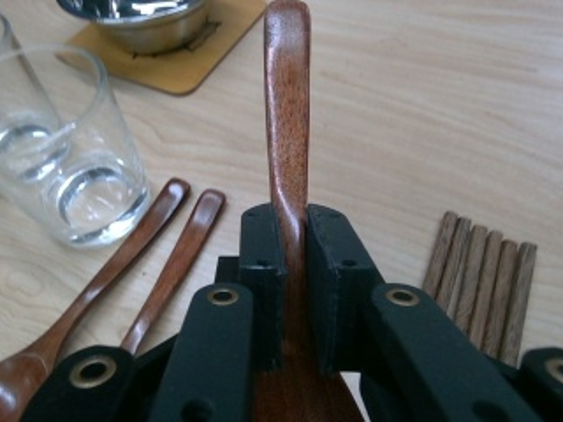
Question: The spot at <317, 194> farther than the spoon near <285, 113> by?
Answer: Approx. 129 mm

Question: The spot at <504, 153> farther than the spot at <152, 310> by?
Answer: Approx. 58 mm

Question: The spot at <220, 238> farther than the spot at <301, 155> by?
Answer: Approx. 117 mm

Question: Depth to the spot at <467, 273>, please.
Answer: Approx. 193 mm

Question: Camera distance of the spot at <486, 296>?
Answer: Approx. 186 mm

